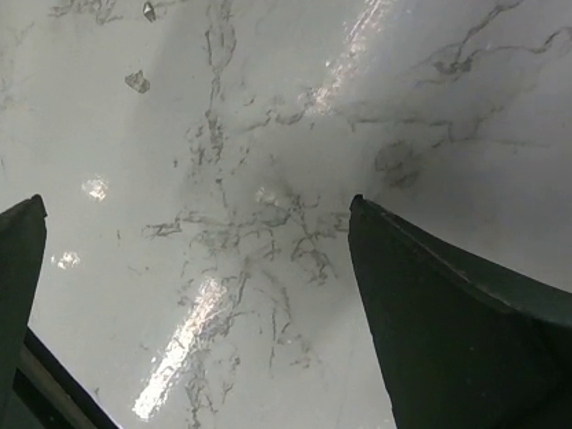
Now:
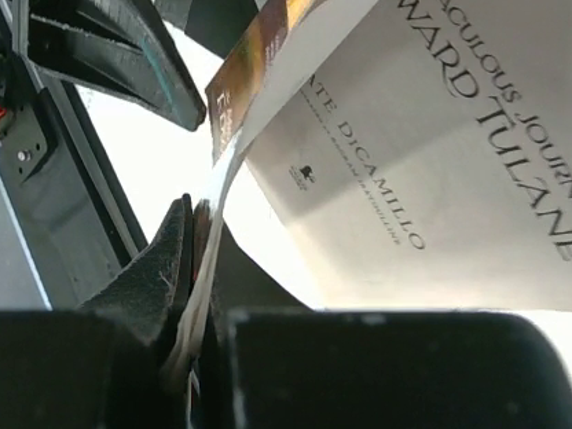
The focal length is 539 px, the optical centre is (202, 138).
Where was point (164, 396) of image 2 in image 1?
on the gripper
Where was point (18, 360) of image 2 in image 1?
on the gripper
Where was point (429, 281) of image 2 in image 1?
out of view
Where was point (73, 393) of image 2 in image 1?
on the gripper
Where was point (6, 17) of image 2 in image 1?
out of view
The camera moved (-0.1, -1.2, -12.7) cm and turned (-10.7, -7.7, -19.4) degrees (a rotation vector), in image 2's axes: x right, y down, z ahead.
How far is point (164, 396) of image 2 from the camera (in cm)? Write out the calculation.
Match in image 1: it moves with the camera, so can't triangulate
Estimated depth ≈ 5.3 cm
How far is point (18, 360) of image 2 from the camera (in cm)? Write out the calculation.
Match in image 1: it moves with the camera, so can't triangulate
Estimated depth ≈ 3.2 cm
